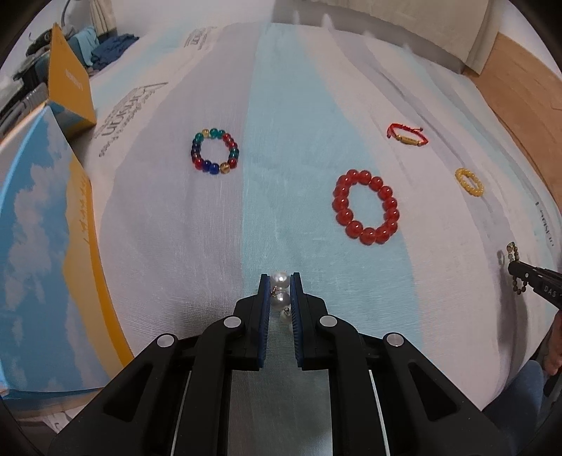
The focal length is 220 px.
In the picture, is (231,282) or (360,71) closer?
(231,282)

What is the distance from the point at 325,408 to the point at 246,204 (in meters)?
0.17

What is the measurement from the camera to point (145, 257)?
0.493 feet

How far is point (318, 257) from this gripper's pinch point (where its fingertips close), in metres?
0.05

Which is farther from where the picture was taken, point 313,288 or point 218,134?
point 218,134

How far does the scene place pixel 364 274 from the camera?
0.16 meters

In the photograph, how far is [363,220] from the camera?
18.4cm

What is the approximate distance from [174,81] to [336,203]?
0.42m

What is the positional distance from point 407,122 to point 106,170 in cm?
47.3

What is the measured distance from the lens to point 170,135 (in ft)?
0.74

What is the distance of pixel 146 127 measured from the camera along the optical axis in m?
0.24

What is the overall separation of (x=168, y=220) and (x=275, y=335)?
12.6 cm

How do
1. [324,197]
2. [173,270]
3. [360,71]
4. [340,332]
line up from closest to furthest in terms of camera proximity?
[340,332] < [173,270] < [324,197] < [360,71]

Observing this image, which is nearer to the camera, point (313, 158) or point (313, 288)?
point (313, 288)

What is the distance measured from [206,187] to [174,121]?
0.481ft

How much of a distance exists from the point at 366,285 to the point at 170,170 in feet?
0.69

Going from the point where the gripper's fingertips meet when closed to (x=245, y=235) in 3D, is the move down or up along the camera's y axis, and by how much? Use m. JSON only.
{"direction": "up", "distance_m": 0.031}

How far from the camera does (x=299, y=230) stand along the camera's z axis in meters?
0.18

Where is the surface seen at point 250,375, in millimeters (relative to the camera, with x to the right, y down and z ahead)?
(-19, 96, 120)

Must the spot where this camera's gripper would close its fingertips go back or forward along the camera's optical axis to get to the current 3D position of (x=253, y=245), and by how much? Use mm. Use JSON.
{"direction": "forward", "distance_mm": 35}

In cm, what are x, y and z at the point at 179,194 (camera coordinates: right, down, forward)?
(-9.2, -3.3, 18.2)

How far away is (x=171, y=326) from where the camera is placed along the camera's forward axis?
0.13 m

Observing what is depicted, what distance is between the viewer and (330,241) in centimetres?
17.3

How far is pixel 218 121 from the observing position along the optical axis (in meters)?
0.25

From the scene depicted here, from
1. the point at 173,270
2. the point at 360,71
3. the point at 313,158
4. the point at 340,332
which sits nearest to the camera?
the point at 340,332

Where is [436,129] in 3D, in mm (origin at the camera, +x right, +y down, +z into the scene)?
(324, -210, 322)

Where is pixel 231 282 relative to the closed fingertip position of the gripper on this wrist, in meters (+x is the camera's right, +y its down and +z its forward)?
(-0.034, 0.002, 0.020)
